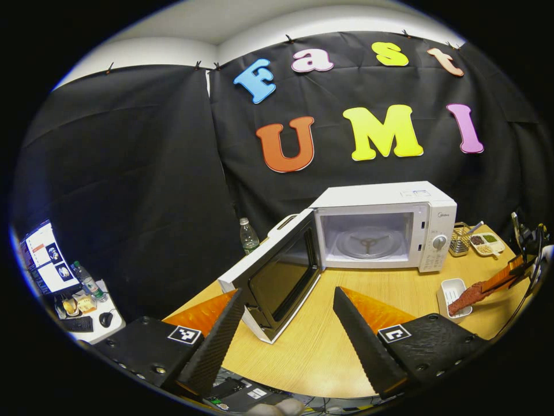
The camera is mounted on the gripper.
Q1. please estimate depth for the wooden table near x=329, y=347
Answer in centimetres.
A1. Maybe 26.0 centimetres.

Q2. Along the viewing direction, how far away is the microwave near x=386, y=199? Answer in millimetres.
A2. The microwave near x=386, y=199 sits about 418 millimetres away.

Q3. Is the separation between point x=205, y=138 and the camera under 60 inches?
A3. Yes

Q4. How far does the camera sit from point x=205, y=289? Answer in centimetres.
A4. That's 54.9 centimetres.

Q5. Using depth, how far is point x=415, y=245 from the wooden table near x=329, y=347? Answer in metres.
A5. They're about 0.366 metres apart.

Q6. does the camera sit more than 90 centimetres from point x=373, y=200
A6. No

